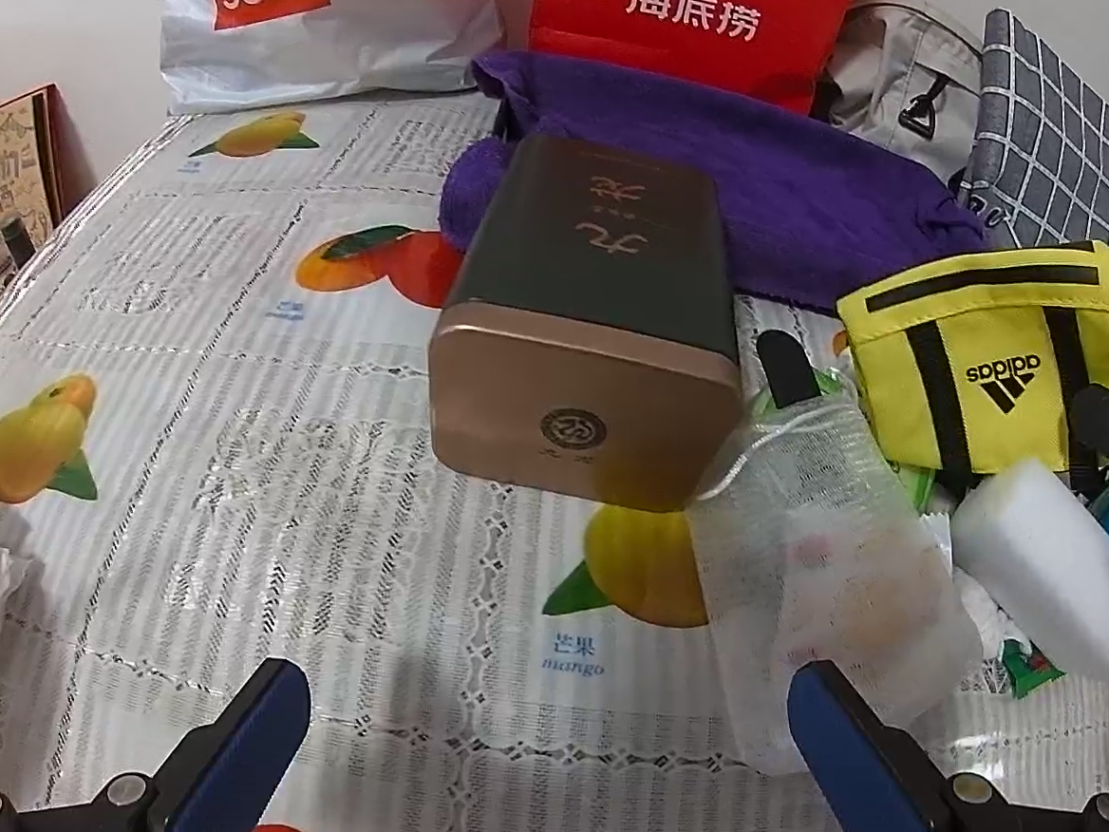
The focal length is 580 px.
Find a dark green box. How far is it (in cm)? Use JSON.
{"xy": [609, 258], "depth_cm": 15.1}
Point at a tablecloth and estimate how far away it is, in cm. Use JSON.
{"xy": [573, 654], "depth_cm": 15.7}
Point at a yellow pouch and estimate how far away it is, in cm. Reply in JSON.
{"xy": [1003, 372], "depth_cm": 13.4}
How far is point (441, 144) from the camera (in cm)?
29.4
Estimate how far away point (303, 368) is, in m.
0.197
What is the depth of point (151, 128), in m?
0.439
